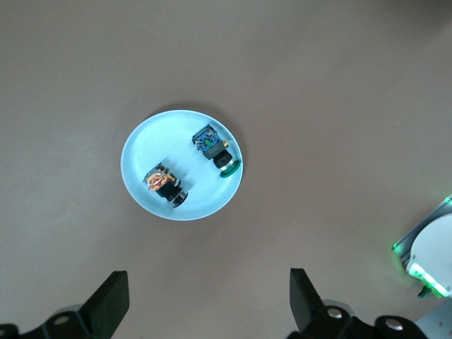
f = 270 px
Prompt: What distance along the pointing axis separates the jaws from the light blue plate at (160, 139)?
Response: Roughly 0.263 m ahead of the tips.

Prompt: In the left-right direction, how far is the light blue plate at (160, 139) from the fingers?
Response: Just about 0.093 m to the left.

